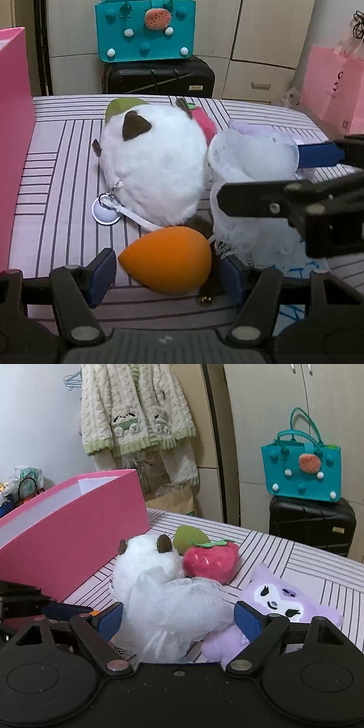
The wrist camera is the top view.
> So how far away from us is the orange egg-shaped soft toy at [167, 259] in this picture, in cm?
Approx. 13.5 cm
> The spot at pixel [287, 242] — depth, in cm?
Approx. 15.2 cm
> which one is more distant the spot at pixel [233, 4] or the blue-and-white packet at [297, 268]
The spot at pixel [233, 4]
